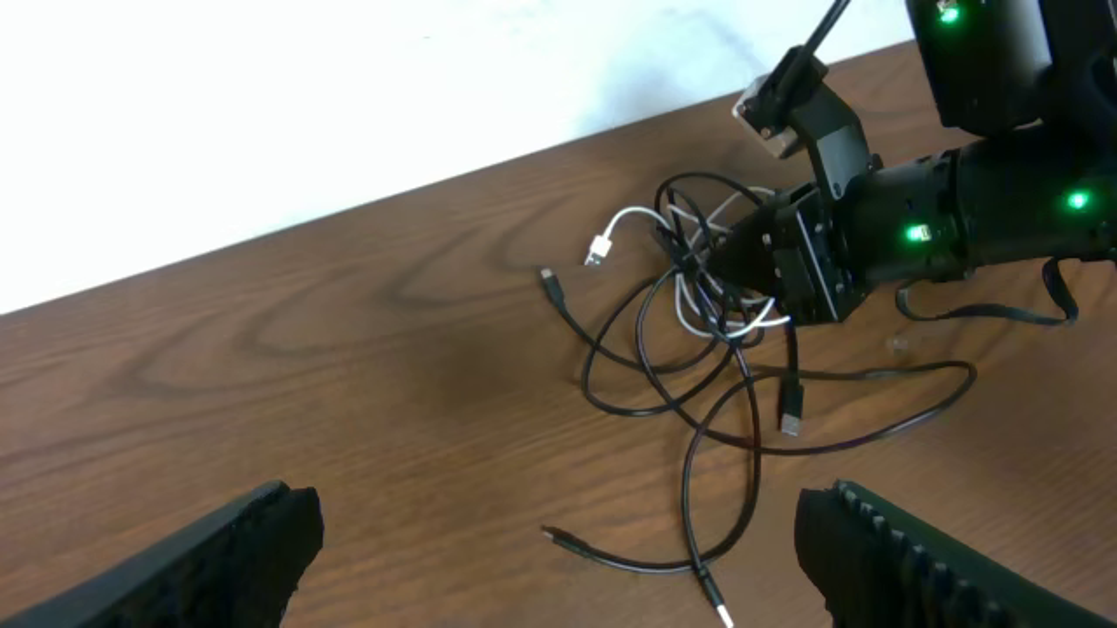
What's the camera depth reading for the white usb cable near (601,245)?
18.7 in

